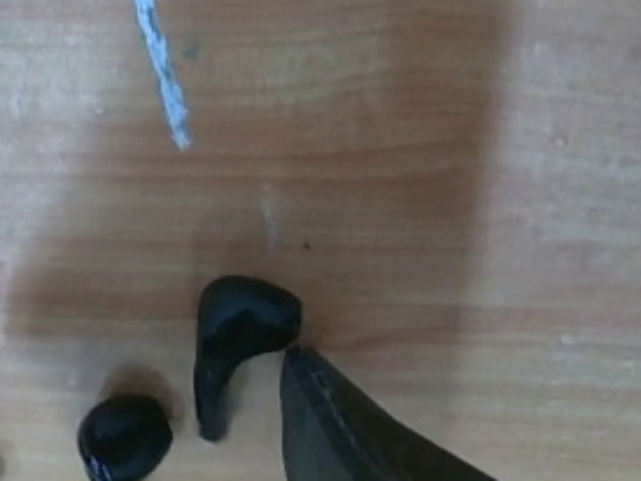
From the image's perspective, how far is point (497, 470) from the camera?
0.160 meters

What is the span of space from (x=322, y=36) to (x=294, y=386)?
0.169 ft

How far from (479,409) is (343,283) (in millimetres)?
32

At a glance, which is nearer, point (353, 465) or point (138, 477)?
point (353, 465)

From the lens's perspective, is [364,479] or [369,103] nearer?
[364,479]

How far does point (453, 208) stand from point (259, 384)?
1.73 inches

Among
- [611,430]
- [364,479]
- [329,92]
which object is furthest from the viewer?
[611,430]

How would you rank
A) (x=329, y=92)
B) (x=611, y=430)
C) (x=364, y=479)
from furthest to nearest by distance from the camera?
1. (x=611, y=430)
2. (x=329, y=92)
3. (x=364, y=479)

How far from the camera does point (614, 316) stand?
14.8cm

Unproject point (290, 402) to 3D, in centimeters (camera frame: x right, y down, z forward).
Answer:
(-0.5, 2.5, 14.0)

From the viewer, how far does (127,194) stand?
5.62 inches

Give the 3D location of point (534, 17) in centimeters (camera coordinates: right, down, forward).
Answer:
(2.9, -3.0, 13.1)

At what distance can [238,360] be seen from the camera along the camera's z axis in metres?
0.151

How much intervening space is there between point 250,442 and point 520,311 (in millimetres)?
51

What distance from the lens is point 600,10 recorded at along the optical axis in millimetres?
130

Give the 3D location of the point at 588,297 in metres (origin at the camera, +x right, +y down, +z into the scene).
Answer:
(0.040, 0.009, 0.147)

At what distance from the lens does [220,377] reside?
5.95 inches

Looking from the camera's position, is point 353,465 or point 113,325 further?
point 113,325

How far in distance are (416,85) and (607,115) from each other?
2.7cm

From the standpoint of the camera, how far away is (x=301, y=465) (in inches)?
5.10

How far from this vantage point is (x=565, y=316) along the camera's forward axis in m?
0.148

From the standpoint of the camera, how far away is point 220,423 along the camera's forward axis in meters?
0.158

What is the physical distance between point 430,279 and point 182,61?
0.051 m
